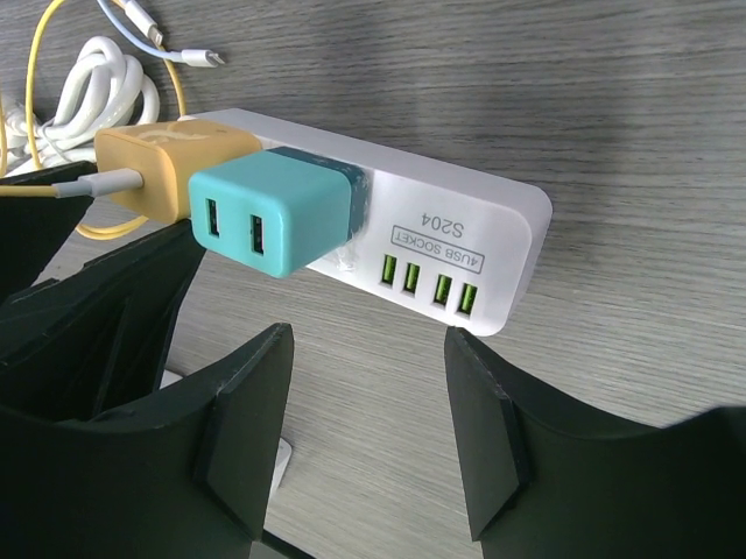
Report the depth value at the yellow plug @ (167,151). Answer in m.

About 0.15 m from the camera.

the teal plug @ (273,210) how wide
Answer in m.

Maybe 0.06 m.

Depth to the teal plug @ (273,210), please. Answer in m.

Close to 0.12 m.

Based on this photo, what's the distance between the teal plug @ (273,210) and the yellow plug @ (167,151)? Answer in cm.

That's roughly 5 cm.

